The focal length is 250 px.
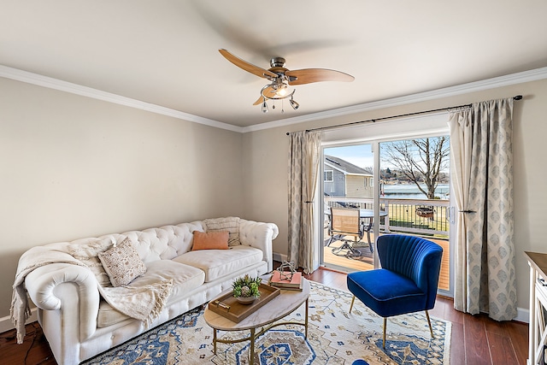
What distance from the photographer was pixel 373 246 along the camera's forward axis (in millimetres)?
3701

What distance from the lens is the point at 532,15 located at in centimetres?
164

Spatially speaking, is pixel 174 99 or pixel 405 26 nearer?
pixel 405 26

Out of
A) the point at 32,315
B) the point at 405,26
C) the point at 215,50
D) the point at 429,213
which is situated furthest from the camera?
the point at 429,213

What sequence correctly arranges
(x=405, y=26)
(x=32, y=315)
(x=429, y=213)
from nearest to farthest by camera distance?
(x=405, y=26)
(x=32, y=315)
(x=429, y=213)

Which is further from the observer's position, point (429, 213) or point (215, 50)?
point (429, 213)

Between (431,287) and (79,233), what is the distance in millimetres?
3704

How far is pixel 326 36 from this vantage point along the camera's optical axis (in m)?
1.87

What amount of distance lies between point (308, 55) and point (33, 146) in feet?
9.48

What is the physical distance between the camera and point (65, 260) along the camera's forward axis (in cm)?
205

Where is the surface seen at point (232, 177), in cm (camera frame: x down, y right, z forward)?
(-10, -78, 475)

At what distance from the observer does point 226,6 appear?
1554mm

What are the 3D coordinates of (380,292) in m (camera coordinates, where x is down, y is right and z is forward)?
(0.97, 0.94, 2.17)

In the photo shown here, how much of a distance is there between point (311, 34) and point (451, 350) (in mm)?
2825

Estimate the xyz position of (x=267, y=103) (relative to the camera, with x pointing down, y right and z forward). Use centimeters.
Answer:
(-114, -8, 354)

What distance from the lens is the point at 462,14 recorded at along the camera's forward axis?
5.37ft

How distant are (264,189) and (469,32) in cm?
347

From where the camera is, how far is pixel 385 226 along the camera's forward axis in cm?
355

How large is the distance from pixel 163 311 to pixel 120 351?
0.42 m

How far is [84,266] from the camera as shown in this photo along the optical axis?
2.04 meters

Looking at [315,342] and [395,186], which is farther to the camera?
[395,186]

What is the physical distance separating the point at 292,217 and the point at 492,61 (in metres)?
3.00

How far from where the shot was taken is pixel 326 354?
80.4 inches
